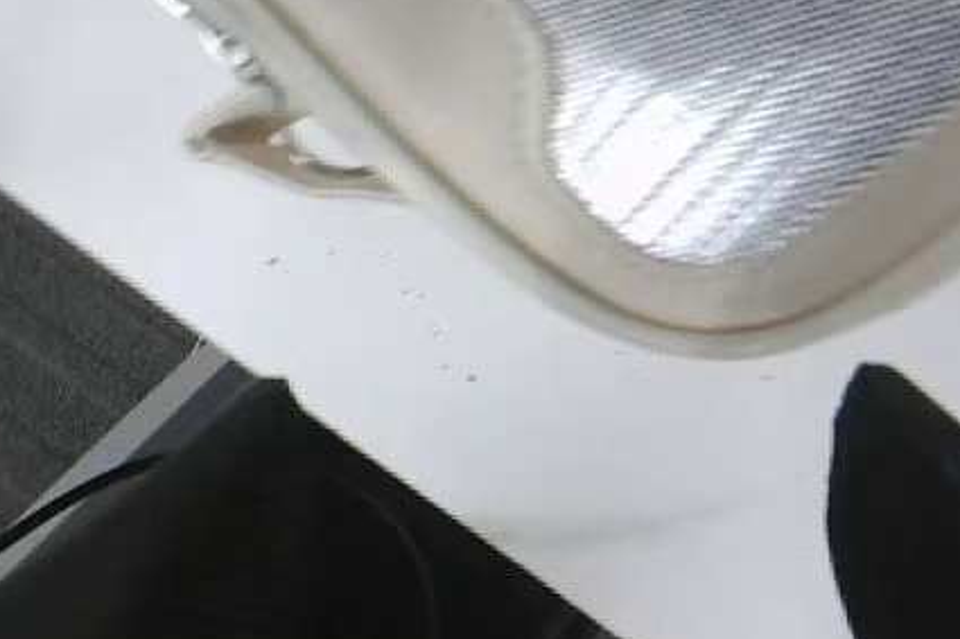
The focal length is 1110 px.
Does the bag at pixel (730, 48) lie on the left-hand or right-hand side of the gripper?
Right
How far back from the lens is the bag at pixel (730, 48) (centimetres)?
15.0 cm
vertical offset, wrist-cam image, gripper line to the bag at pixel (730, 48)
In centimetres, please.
3.4 cm up
